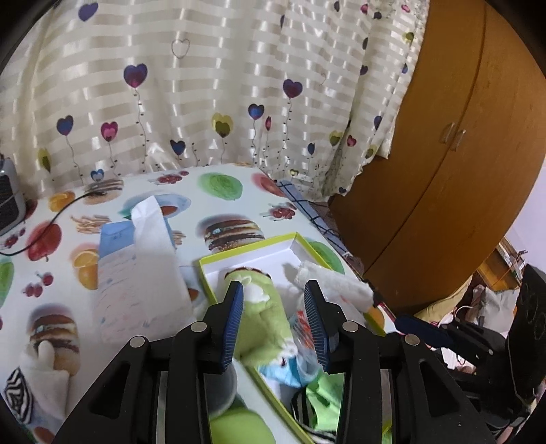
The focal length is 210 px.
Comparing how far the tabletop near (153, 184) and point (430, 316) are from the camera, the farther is point (430, 316).
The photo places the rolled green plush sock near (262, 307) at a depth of 19.1 cm.
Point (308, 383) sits 15.8 cm from the camera.
